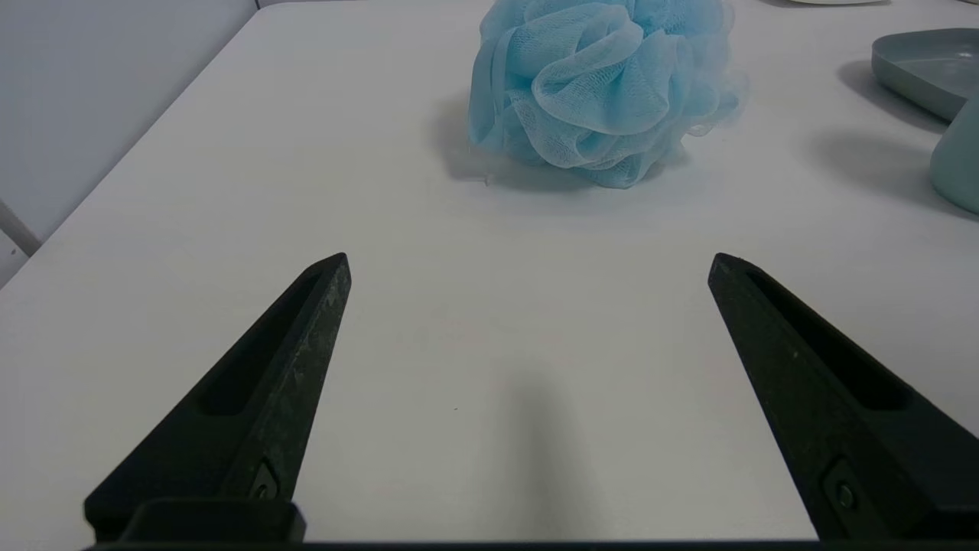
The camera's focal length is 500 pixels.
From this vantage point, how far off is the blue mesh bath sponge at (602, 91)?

about 24.1 centimetres

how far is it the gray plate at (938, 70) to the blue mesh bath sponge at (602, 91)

about 33.6 centimetres

